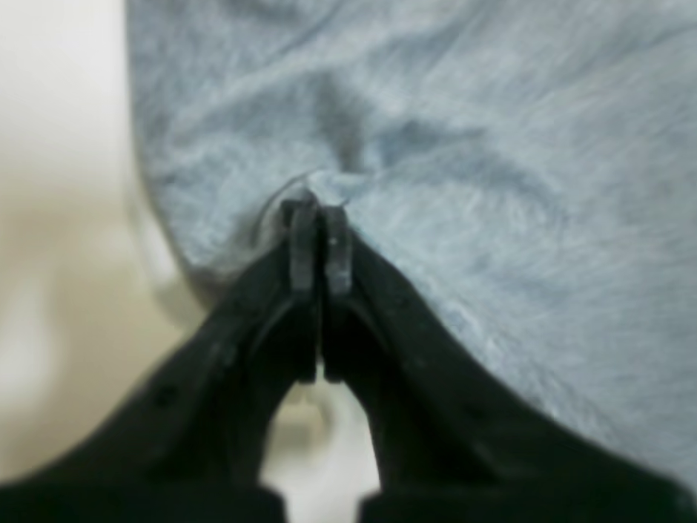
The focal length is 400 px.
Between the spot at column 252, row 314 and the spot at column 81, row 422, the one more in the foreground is the spot at column 252, row 314.
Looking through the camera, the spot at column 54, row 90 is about 11.2 cm away.
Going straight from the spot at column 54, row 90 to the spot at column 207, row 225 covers 5.9 cm.
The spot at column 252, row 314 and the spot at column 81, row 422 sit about 8.6 cm from each other.
